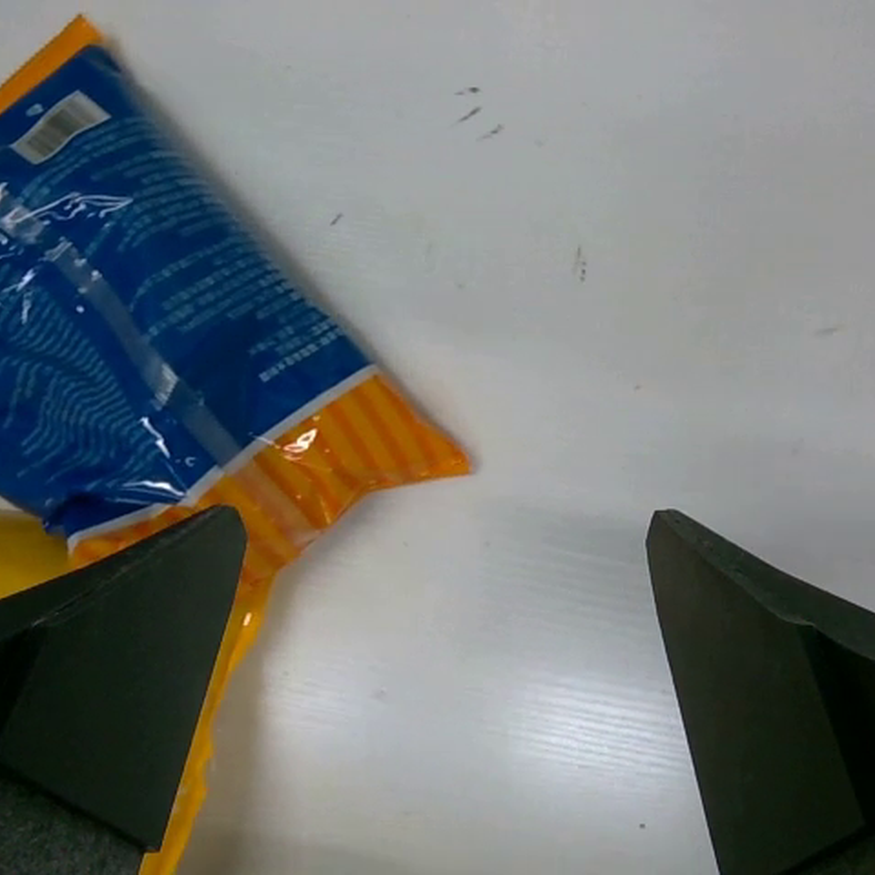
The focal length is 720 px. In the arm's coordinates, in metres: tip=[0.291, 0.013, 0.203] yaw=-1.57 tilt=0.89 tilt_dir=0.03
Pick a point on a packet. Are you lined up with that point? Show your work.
Packet: at (95, 329)
Spot straight below the gripper: (475, 480)
Gap right in the image ≈ -0.150 m
Gap up in the image ≈ 0.062 m
Image right, in the arm's axes = (cos(yaw), sin(yaw)) = (cos(-1.57), sin(-1.57)) = (0.001, -1.000)
Image up, in the arm's axes = (-sin(yaw), cos(yaw)) = (1.000, 0.001)
Move = gap right × image right + gap up × image up = -0.150 × (0.001, -1.000) + 0.062 × (1.000, 0.001) = (0.062, 0.150) m
Target = tip + move = (0.291, 0.013) + (0.062, 0.150) = (0.353, 0.163) m
Length of the move = √(0.062² + 0.150²) = 0.162 m
Lined up (within 0.02 m)? 0.162 ≥ 0.02, so no
